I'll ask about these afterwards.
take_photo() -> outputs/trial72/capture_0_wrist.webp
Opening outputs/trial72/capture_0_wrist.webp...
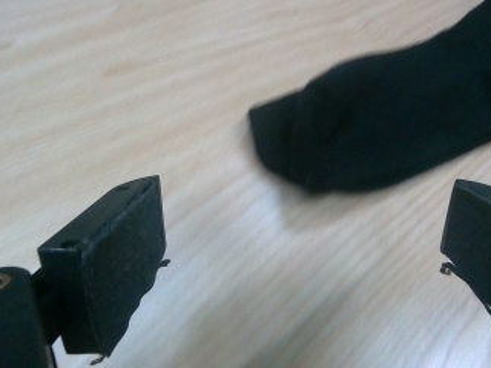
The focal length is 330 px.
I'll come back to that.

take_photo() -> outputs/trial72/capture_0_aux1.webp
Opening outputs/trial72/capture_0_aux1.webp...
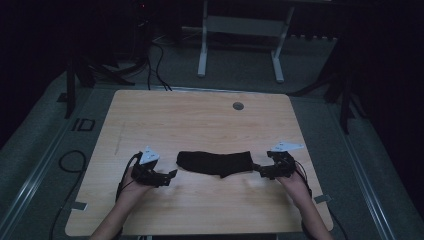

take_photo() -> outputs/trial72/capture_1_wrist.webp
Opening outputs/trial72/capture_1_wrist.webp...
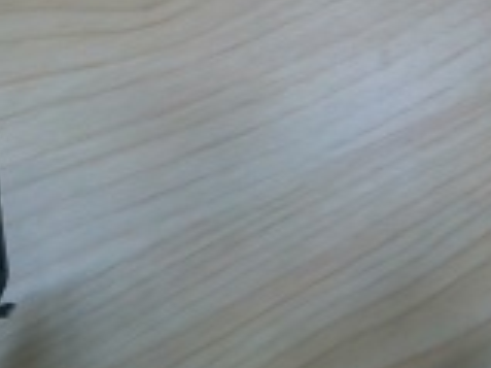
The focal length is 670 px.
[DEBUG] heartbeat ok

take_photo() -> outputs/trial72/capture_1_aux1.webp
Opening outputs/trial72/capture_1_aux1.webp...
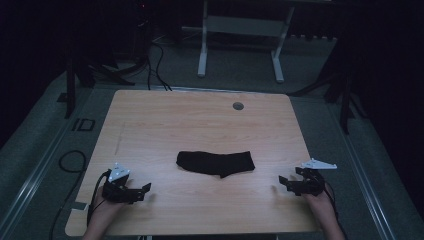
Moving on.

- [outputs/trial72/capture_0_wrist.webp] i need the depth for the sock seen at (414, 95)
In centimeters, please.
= 18.6
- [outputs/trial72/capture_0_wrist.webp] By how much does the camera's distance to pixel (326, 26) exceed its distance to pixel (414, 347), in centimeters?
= 11.6
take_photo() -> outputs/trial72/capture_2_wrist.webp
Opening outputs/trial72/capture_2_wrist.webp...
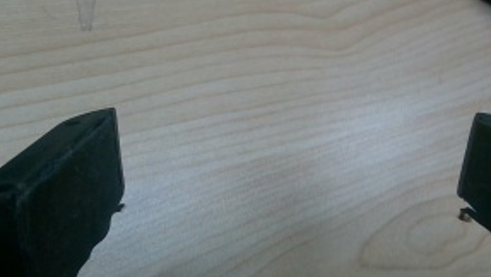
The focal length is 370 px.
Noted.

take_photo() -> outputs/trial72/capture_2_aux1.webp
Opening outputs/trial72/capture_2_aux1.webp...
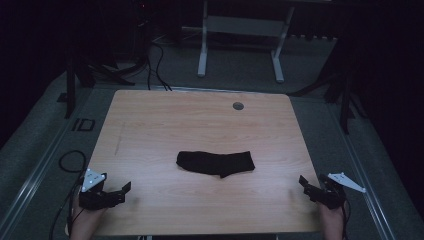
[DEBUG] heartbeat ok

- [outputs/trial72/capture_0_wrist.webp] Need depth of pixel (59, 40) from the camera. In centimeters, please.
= 21.7
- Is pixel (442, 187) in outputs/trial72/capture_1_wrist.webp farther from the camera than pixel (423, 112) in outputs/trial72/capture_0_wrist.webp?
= no
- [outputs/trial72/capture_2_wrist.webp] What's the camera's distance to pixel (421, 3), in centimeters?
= 21.2
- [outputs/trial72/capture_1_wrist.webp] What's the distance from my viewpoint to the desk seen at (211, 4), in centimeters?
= 14.2
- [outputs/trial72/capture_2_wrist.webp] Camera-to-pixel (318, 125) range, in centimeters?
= 15.7
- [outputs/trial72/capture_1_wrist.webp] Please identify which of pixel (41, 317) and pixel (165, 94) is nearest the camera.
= pixel (41, 317)
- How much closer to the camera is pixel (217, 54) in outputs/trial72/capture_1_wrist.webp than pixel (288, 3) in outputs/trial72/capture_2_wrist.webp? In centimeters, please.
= 6.6
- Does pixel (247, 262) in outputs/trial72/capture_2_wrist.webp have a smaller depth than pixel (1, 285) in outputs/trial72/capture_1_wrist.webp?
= no
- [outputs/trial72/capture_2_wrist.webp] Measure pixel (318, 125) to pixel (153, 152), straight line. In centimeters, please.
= 6.9
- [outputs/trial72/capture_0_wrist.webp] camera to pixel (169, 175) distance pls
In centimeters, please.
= 16.2
